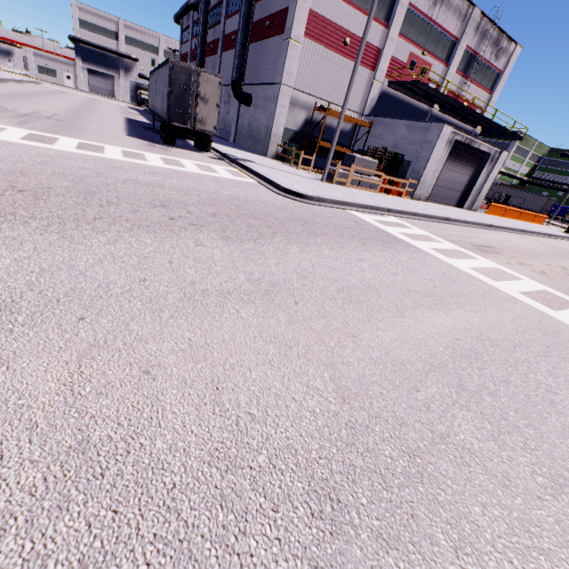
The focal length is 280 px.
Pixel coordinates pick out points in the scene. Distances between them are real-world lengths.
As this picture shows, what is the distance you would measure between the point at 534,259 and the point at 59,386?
16.4 metres

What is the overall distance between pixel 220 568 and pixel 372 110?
2906 cm

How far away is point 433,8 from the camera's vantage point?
22406 mm

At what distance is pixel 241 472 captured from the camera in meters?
1.94

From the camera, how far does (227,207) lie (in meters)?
7.73

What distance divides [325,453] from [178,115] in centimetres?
1733

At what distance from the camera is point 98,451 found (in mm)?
1841

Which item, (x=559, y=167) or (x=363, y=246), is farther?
(x=559, y=167)

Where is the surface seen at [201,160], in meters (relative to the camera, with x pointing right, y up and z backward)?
(-4.18, 6.23, -14.30)

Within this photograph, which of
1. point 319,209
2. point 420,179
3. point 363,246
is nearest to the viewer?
point 363,246

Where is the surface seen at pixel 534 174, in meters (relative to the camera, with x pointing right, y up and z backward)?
(64.38, 28.25, -73.19)

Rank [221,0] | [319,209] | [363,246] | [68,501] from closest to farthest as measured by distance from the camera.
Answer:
[68,501] → [363,246] → [319,209] → [221,0]

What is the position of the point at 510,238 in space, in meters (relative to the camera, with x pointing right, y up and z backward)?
(13.31, 2.69, -16.73)

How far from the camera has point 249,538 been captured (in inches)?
64.4

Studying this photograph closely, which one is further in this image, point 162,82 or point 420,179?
point 420,179

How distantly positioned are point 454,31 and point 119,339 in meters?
34.8

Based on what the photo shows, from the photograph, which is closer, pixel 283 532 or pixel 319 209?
pixel 283 532

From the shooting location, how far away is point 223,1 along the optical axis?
95.5ft

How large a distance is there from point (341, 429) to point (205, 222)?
511cm

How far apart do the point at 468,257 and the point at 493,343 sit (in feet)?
19.9

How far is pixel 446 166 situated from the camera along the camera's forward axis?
21.1m

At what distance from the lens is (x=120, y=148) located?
11648mm

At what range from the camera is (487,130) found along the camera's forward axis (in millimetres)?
30938
